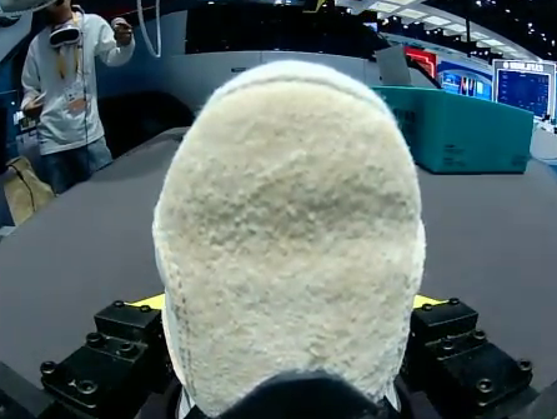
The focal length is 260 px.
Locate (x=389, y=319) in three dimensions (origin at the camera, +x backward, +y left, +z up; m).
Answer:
(-0.058, -0.027, -0.028)

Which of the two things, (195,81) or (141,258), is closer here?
(141,258)

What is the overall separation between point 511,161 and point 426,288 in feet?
1.513

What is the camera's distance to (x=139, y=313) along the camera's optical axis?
0.078m

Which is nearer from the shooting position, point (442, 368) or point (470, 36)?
point (442, 368)

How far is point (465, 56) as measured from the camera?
4.053m

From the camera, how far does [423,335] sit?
0.225 ft

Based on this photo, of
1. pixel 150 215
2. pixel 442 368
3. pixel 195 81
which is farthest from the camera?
pixel 195 81

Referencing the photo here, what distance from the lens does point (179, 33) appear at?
6.763ft

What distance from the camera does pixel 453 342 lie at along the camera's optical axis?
0.062 m

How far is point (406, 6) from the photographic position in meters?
3.753

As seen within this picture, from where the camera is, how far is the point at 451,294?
14.8 cm

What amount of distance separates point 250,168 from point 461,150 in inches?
17.81

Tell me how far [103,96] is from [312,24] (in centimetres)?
230.1

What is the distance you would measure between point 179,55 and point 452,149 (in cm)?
259.2

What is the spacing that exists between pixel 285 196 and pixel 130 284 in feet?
0.551

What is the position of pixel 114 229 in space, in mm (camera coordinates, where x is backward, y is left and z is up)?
(-238, 171, -23)

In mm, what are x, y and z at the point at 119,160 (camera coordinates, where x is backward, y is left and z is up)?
(-494, 347, 101)

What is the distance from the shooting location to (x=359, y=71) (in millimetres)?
2363

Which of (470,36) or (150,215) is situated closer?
(150,215)

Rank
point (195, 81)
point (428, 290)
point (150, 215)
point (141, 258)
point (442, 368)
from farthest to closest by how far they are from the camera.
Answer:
point (195, 81) → point (150, 215) → point (141, 258) → point (428, 290) → point (442, 368)

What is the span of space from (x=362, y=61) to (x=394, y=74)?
6.418 ft

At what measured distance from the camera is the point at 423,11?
3.769 meters
